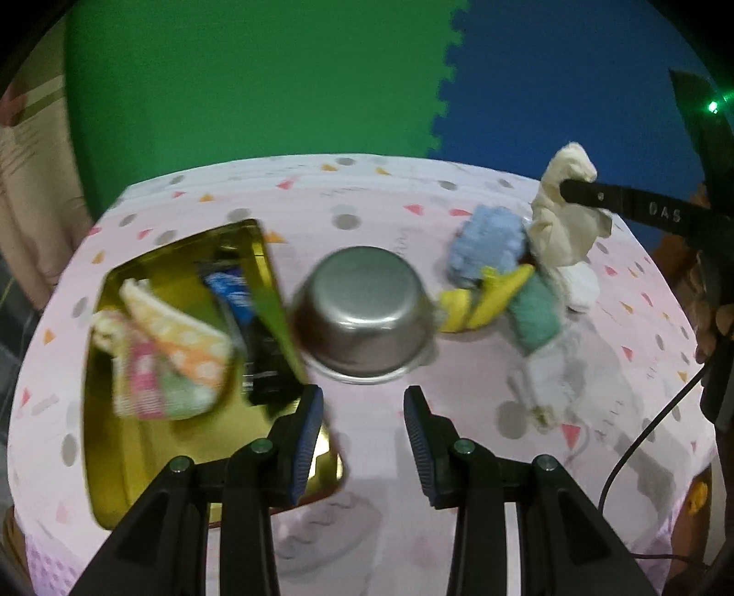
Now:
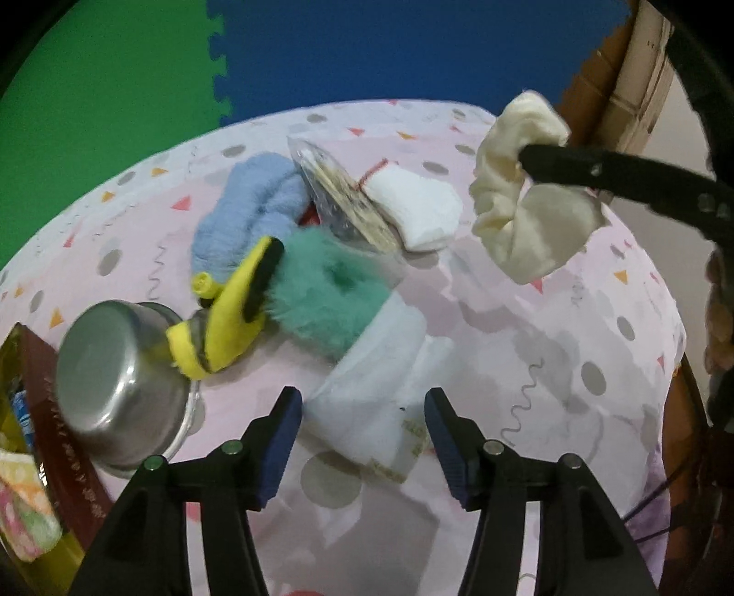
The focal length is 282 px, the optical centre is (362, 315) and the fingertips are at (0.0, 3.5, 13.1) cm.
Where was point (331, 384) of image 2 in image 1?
[527, 362]
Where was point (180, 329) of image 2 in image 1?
[462, 293]
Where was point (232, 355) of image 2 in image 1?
[482, 323]
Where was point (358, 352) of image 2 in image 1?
[542, 351]
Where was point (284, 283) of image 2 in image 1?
[526, 293]
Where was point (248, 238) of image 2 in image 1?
[498, 259]
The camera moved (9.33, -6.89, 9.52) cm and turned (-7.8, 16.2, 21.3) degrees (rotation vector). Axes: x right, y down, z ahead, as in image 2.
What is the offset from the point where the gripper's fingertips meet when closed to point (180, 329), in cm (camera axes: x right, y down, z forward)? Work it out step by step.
Same point in image 1: (462, 293)
Lens distortion: too large to triangulate
Depth by eye ~ 12.1 cm
Right of the camera ~ -9.2 cm
Down from the camera ~ 0.7 cm
Offset = (right, down, depth) - fingertips = (-9.2, 0.7, 12.1) - (0.0, 3.5, 13.1) = (-9.2, -2.8, -1.0) cm
If I closed now, would that point be between the fingertips? no
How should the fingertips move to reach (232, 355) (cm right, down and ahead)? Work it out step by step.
Same point in image 1: (482, 323)
Lens distortion: too large to triangulate
Depth by eye ~ 13.3 cm
Right of the camera ~ -6.6 cm
Down from the camera ~ 2.0 cm
Offset = (right, down, depth) - fingertips = (-6.6, 2.0, 13.3) - (0.0, 3.5, 13.1) = (-6.6, -1.5, 0.2) cm
If I closed now, would that point be between the fingertips? no
